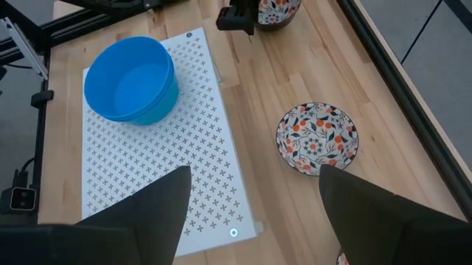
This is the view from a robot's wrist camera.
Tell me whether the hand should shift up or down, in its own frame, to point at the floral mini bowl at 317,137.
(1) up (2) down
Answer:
2
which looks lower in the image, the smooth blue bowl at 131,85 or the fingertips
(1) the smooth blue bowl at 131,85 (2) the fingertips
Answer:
2
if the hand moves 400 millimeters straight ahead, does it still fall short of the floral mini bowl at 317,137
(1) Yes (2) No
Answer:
2
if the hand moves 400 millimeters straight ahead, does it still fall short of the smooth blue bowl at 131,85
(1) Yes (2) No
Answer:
2
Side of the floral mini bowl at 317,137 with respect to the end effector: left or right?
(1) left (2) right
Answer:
2
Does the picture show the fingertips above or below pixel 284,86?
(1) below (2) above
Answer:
1
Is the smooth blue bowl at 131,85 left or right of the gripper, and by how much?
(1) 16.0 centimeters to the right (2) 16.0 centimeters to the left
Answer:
2
